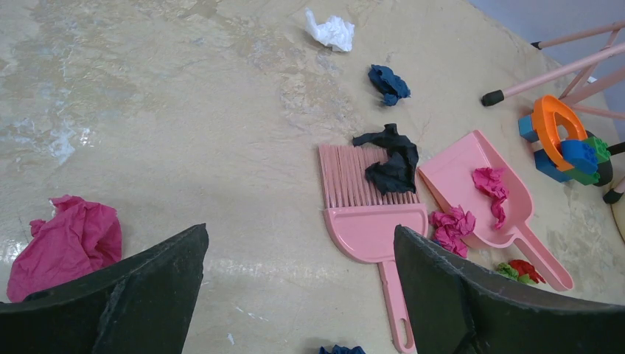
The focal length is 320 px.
Question: If someone wants to set a spoon beside the handle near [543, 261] on the side opposite the gripper, which side, right or left, in the camera's view should they use?
1) left 2) right
Answer: 2)

Question: Turn this picture through a half turn: is the handle then on the left or right of it?
1) right 2) left
Answer: 2)

Question: Suppose the image is mirrored so that its left and right trade places. Is the pink dustpan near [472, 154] then on the right or left side?
1) left 2) right
Answer: 1)

Question: Would the pink dustpan get closer to the centre if the camera's view shifted left?
1) yes 2) no
Answer: 2)

